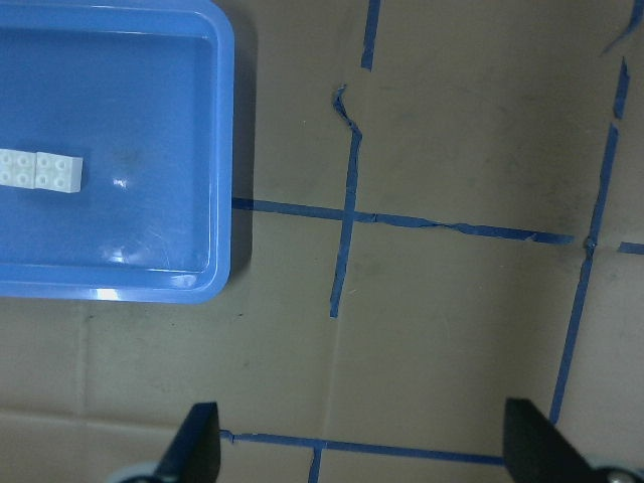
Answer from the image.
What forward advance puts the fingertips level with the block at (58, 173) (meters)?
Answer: The block at (58, 173) is 0.269 m ahead.
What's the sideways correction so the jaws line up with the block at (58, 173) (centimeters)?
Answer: I'd say 25.1 cm left.
